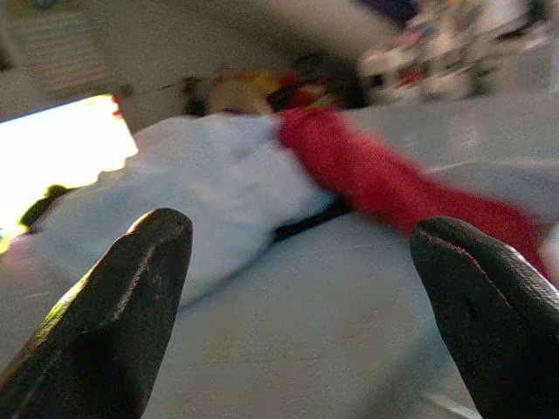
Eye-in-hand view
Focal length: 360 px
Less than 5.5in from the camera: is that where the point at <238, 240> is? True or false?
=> false
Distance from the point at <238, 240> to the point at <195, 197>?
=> 2.1in
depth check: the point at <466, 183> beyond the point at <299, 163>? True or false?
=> false
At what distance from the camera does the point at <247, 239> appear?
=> 12.4in
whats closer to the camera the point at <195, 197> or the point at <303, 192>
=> the point at <195, 197>
